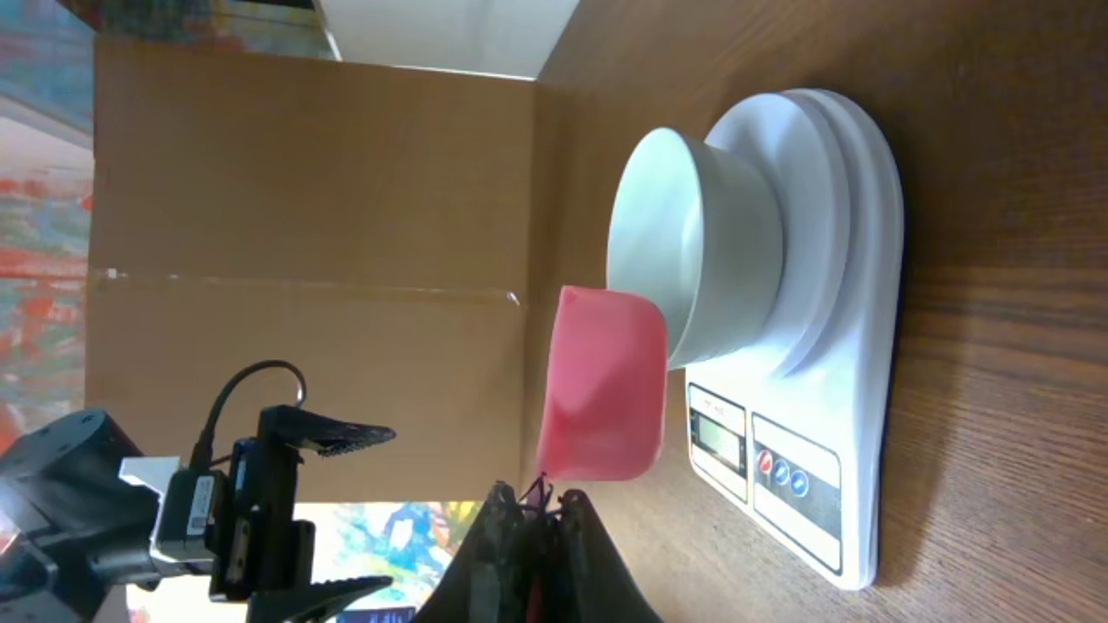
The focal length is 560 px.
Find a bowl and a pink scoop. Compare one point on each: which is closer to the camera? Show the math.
Bowl: at (670, 217), depth ≈ 32.4 cm
Pink scoop: at (606, 369), depth ≈ 10.6 cm
Comparison: 10.6 < 32.4
Closer to the camera: pink scoop
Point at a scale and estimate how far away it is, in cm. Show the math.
Pixel: (790, 397)
Edges: (775, 538), (811, 91)
Apparent span = √((811 − 775)² + (538 − 91)²) = 448 px
True span ≈ 21.5 cm
Distance = focal length × true span ÷ apparent span = 560 × 21.5 ÷ 448 = 26.9 cm
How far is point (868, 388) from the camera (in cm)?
22.3
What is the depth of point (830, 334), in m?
0.235
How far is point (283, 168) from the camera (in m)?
1.006
